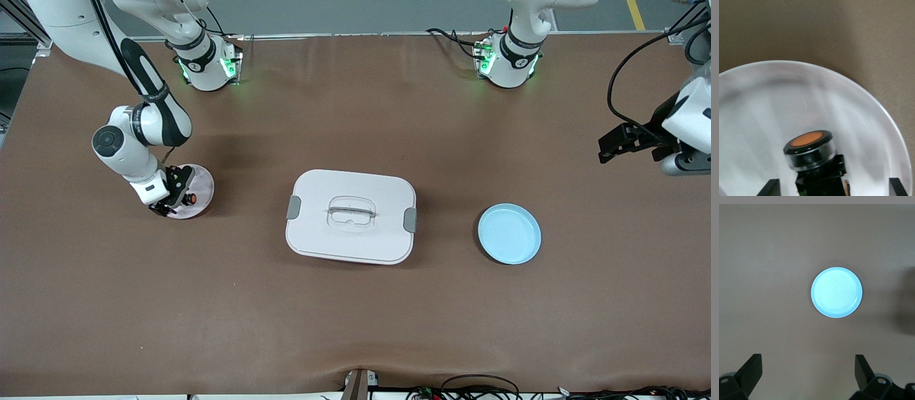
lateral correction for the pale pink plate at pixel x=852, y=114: Right 0.014 m
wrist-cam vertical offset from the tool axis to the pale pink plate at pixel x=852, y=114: Up 0.056 m
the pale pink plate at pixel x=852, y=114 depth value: 0.155 m
